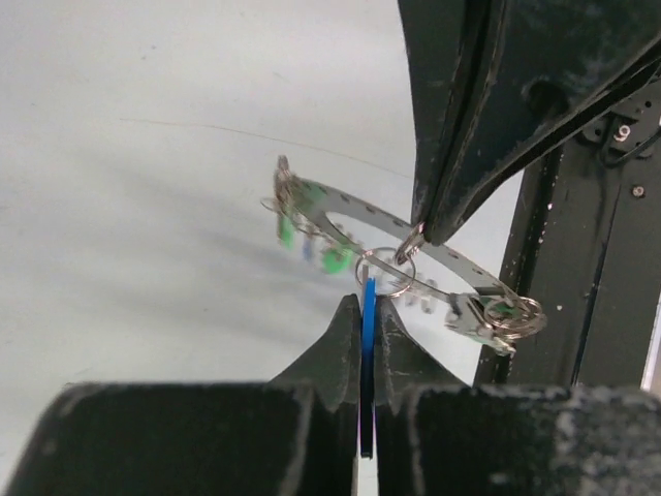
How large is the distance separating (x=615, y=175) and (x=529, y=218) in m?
0.09

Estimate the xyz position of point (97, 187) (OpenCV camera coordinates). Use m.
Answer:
(-0.195, -0.051, 0.396)

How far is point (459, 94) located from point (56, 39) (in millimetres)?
437

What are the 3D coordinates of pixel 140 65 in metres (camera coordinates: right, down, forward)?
(-0.164, -0.159, 0.403)

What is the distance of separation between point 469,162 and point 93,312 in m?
0.37

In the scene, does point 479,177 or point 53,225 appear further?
point 53,225

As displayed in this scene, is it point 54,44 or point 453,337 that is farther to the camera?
point 54,44

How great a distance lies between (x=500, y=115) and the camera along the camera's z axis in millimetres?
83

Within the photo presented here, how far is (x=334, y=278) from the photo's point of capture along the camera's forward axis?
38.4 centimetres

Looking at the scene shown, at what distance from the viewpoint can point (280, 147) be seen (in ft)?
1.29

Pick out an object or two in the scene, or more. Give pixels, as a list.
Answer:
- small split ring (387, 267)
- blue-headed key (369, 295)
- keyring (455, 265)

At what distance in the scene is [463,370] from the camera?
375 millimetres

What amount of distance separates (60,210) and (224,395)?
42.2 centimetres

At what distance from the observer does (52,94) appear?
40.3 centimetres

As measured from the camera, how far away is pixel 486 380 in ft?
1.23

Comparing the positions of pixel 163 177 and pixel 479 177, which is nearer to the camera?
pixel 479 177

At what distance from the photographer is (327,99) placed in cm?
39.6

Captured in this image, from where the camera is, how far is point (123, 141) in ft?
1.31
